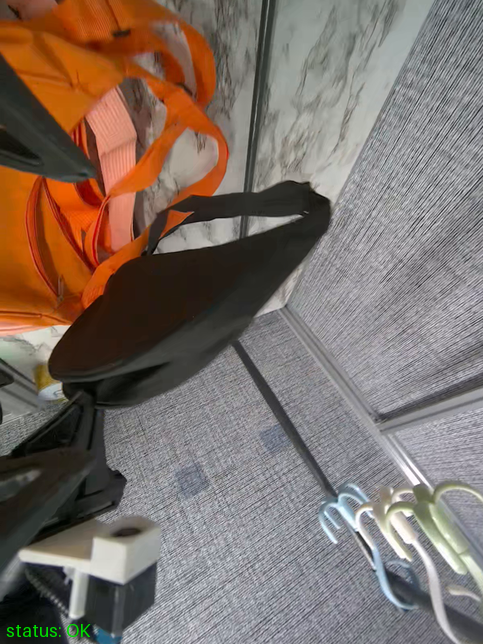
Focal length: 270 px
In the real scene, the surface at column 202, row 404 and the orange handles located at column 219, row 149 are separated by 0.646 metres, point to point.
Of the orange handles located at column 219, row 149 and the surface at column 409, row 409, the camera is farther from the surface at column 409, row 409.
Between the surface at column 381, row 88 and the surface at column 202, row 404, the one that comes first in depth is the surface at column 381, row 88.
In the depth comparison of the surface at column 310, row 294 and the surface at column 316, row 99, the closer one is the surface at column 316, row 99.
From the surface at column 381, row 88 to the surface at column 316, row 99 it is 0.117 metres.
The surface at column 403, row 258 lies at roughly 0.553 metres from the camera.
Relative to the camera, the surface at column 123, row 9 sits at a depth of 0.201 metres.
